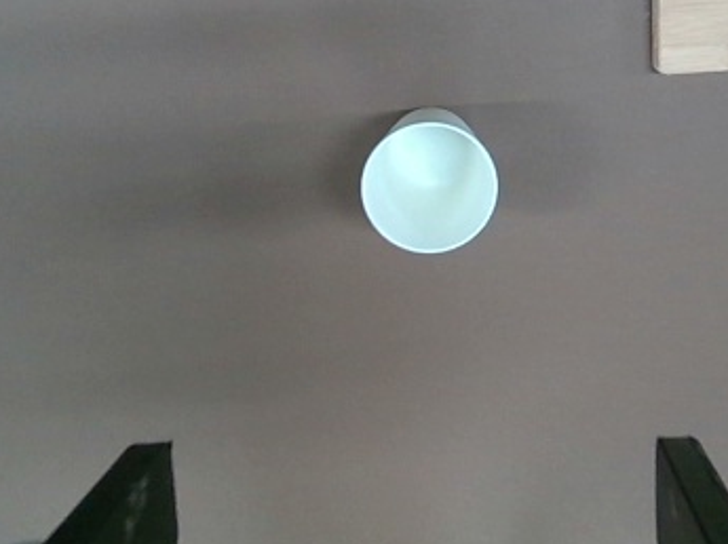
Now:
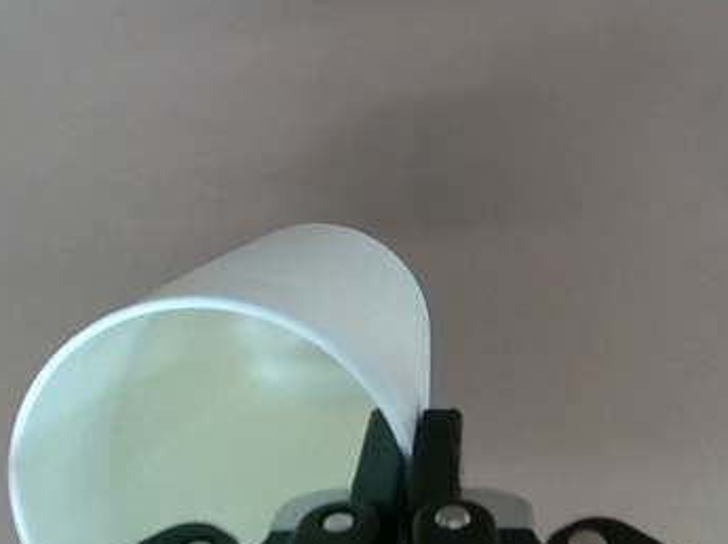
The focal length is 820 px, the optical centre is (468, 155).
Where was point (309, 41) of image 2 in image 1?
[215, 50]
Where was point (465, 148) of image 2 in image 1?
[324, 137]
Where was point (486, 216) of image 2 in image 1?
[334, 187]
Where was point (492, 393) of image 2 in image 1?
[325, 325]
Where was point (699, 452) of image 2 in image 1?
[472, 368]
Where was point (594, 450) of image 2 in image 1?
[398, 369]
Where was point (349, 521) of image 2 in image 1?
on the gripper
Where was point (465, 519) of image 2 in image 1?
on the gripper
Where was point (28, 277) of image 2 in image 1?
out of view
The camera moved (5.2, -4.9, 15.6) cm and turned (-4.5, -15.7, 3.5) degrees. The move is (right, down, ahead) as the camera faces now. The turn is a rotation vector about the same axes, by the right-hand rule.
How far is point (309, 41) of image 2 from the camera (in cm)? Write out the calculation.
Match in image 1: (215, 50)
Lens distortion: small
Without the rotation = (215, 50) rotated by (4.5, 15.7, -3.5) degrees = (438, -2)
Disparity in x = 438 − 309 = 129 px
Pixels from centre = 438 − 468 = -30 px
Depth = (focal length × move right − pixels from centre × move ahead) / disparity = (820 × 5.2 − (-30) × 15.6) / 129 = (4264 − (-468)) / 129 = 4732 / 129 = 36.7 cm
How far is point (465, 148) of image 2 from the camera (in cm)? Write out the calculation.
Match in image 1: (324, 137)
Lens distortion: small
Without the rotation = (324, 137) rotated by (4.5, 15.7, -3.5) degrees = (547, 74)
Disparity in x = 547 − 465 = 82 px
Pixels from centre = 547 − 468 = 79 px
Depth = (focal length × move right − pixels from centre × move ahead) / disparity = (820 × 5.2 − 79 × 15.6) / 82 = (4264 − 1232.4) / 82 = 3031.6 / 82 = 37.0 cm
